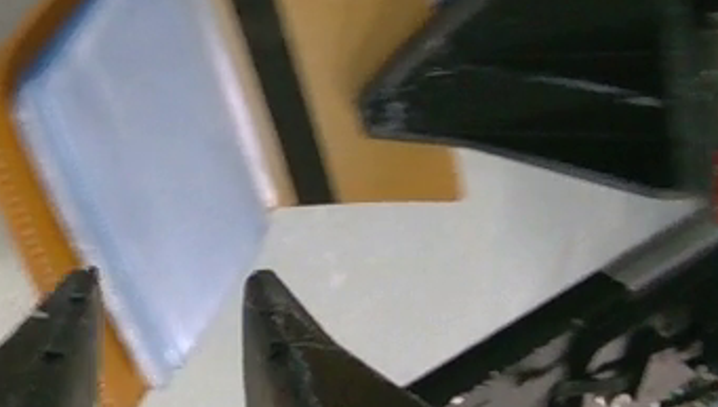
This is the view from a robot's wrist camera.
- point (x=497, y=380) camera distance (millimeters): 395
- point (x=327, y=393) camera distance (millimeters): 94
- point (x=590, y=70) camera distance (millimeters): 201
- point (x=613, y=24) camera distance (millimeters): 194
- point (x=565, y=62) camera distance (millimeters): 203
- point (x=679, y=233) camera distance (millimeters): 430
